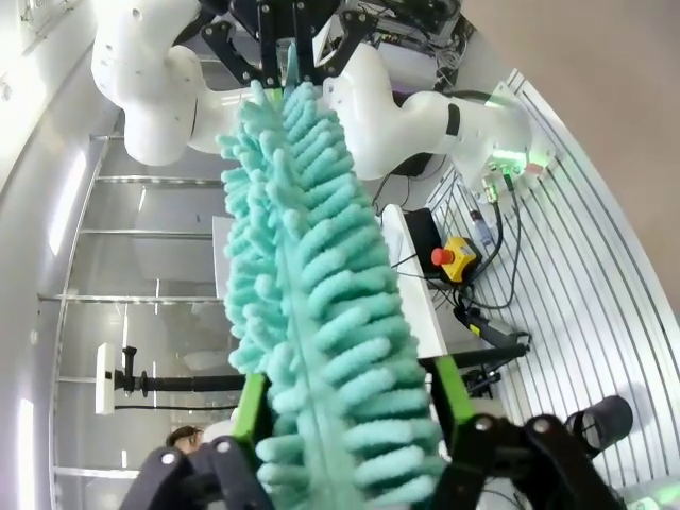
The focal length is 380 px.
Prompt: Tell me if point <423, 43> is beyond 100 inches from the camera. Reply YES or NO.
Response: NO

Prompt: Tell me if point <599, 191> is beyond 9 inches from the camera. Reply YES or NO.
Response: YES

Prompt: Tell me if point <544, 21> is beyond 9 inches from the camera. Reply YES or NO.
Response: YES

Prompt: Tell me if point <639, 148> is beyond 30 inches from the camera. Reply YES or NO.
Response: NO

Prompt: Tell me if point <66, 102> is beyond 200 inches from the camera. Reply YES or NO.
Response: NO

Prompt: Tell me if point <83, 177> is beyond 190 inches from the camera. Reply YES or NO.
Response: NO

